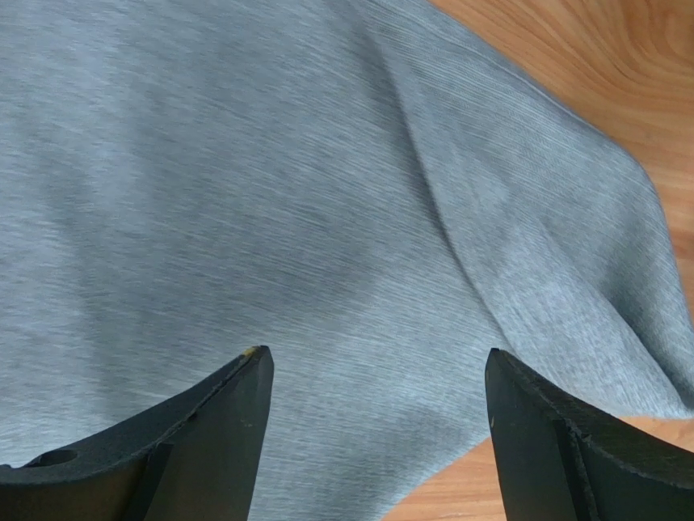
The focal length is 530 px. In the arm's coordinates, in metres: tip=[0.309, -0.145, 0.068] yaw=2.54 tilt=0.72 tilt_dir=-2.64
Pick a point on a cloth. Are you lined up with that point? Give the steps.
Cloth: at (177, 180)
Where the gripper would land, going straight down: (322, 309)
Error right in the image ~ -0.048 m
Error up in the image ~ 0.049 m
Image right, in the arm's axes = (cos(yaw), sin(yaw)) = (cos(2.54), sin(2.54)) = (-0.824, 0.566)
Image up, in the arm's axes = (-sin(yaw), cos(yaw)) = (-0.566, -0.824)
Move = error right * image right + error up * image up = -0.048 * (-0.824, 0.566) + 0.049 * (-0.566, -0.824) = (0.012, -0.068) m
Target = tip + move = (0.309, -0.145) + (0.012, -0.068) = (0.321, -0.213) m
Distance to move = sqrt(0.012**2 + (-0.068)**2) = 0.069 m
Lined up (within 0.02 m)? 0.069 >= 0.02, so no
